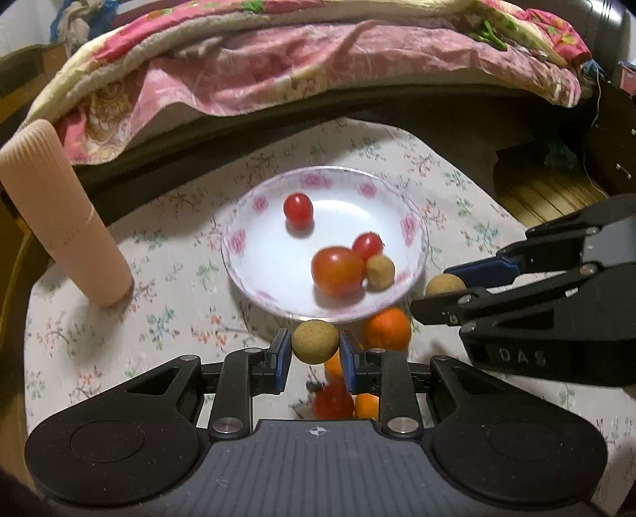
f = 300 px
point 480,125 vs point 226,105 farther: point 480,125
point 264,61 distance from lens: 11 inches
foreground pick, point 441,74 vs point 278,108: point 278,108
